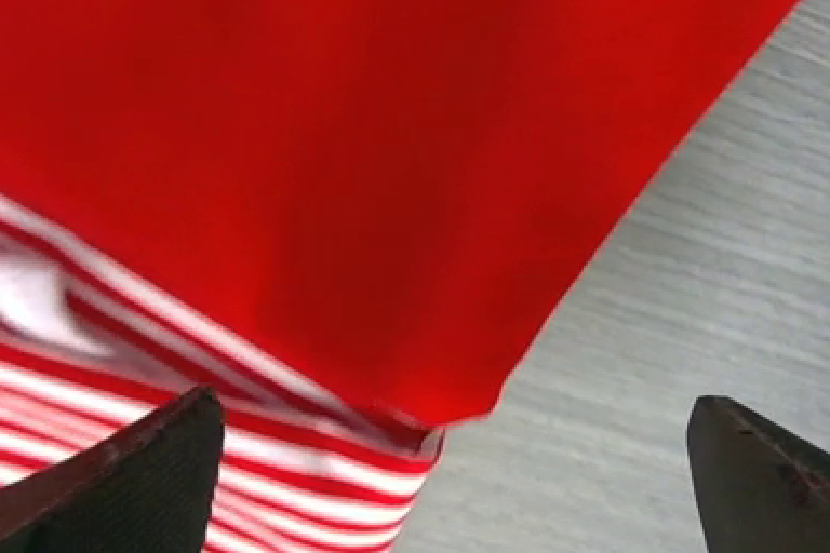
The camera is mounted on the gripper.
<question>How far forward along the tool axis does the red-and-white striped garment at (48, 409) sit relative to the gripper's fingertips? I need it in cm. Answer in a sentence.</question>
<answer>The forward offset of the red-and-white striped garment at (48, 409) from the gripper's fingertips along the gripper's pointing direction is 1.6 centimeters.</answer>
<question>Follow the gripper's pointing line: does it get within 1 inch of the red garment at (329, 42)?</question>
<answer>No.</answer>
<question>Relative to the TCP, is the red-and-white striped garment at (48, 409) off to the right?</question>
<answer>No.</answer>
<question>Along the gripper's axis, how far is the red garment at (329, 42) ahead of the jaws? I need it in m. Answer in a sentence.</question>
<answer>Projected onto the approach axis, the distance from the fingertips to the red garment at (329, 42) comes to 0.049 meters.</answer>
